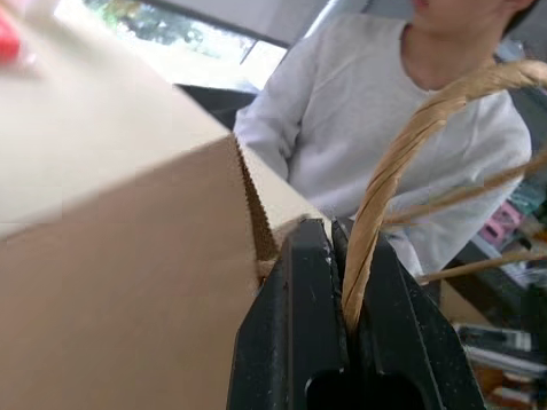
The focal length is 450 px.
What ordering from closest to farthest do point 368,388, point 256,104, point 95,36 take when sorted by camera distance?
point 368,388 → point 95,36 → point 256,104

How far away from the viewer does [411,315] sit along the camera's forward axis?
63mm

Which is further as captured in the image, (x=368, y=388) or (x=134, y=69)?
(x=134, y=69)

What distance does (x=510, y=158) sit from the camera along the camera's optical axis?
0.73 m

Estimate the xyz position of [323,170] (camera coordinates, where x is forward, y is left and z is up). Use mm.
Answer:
(859, -96, 67)

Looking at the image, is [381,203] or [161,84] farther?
[161,84]

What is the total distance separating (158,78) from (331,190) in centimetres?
37.7

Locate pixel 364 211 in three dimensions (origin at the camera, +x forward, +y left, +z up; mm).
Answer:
(69, -14, -1)

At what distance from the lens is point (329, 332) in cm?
6.0

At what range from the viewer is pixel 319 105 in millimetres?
831

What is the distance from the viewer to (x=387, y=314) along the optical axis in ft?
0.21

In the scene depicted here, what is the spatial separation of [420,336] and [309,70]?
0.80 meters

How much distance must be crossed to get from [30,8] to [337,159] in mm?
529

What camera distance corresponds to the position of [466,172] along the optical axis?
0.74 meters

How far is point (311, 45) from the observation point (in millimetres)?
817

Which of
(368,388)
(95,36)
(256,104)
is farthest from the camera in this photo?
(256,104)

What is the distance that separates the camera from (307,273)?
6.9 cm

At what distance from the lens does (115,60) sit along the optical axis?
59.1 centimetres

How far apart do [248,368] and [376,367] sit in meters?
0.02

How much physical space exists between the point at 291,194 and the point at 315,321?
58.9cm

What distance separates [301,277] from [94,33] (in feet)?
2.10

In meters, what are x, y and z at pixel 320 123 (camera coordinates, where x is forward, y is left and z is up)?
(0.848, -0.089, 0.155)

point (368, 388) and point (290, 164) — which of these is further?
point (290, 164)
